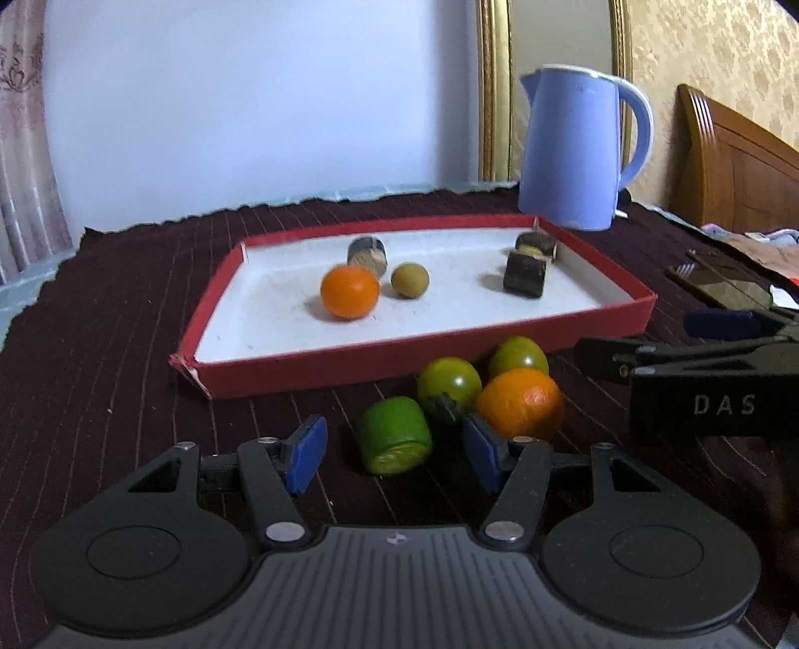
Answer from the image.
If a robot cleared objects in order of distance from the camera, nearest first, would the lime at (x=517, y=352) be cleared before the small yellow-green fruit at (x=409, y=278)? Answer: Yes.
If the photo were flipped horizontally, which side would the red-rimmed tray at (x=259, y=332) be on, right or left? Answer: Right.
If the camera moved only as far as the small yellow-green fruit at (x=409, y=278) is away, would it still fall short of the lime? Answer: No.
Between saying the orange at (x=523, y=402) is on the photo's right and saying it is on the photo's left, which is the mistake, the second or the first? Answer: The second.
